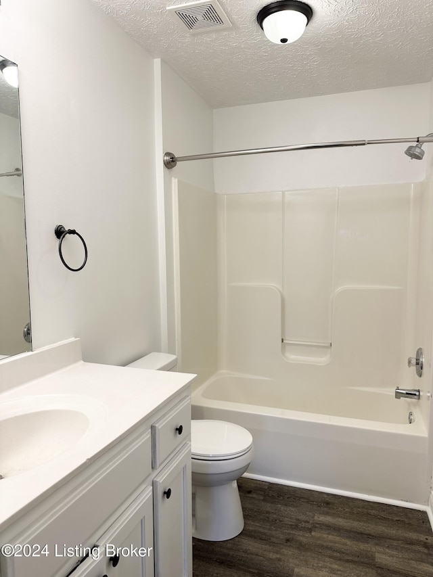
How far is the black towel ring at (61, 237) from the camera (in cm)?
160.2
